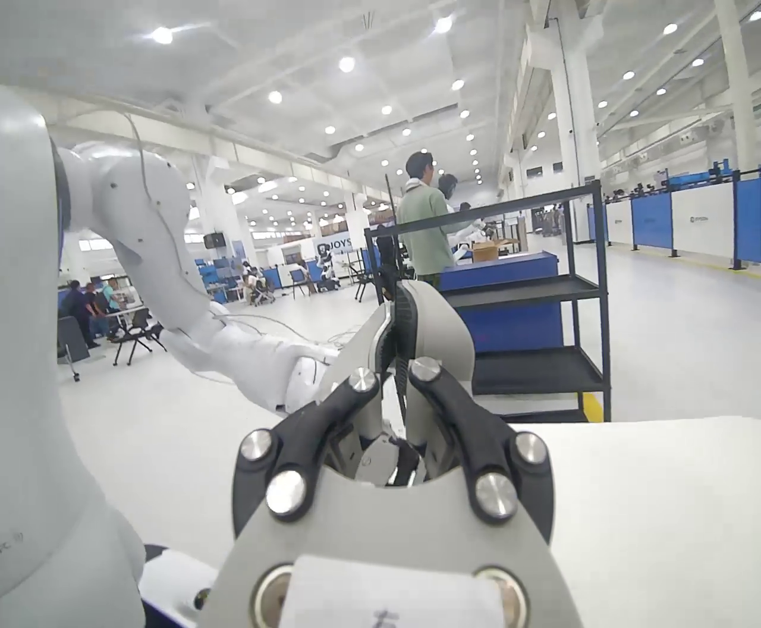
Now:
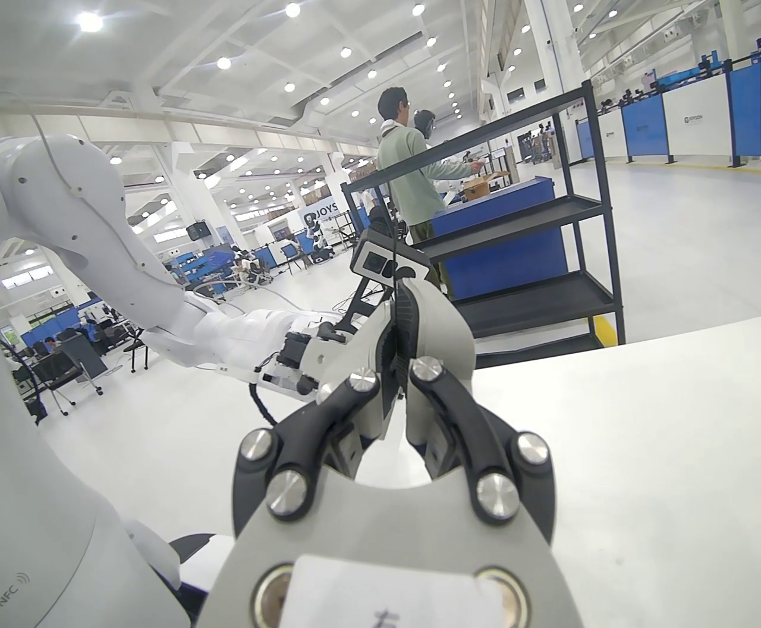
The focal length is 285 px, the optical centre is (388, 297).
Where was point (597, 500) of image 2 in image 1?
[560, 562]
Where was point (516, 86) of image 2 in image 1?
[536, 164]
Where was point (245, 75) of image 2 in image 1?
[293, 111]
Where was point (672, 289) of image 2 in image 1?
[663, 378]
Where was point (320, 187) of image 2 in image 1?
[339, 221]
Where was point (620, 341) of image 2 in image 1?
[606, 419]
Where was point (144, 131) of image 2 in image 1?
[188, 141]
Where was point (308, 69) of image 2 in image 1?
[350, 117]
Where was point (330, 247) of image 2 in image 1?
[337, 279]
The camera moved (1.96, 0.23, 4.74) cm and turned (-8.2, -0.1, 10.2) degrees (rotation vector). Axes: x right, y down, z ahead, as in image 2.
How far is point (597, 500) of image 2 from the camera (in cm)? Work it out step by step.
In image 1: (560, 562)
Lens distortion: too large to triangulate
Depth ≈ 26.5 cm
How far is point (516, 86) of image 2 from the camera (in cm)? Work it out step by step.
In image 1: (536, 164)
Lens distortion: small
Without the rotation = (536, 164) rotated by (8.2, 0.1, -10.2) degrees = (518, 83)
Disparity in y = 83 - 86 = -3 px, too small to triangulate
Depth ≈ 570.7 cm
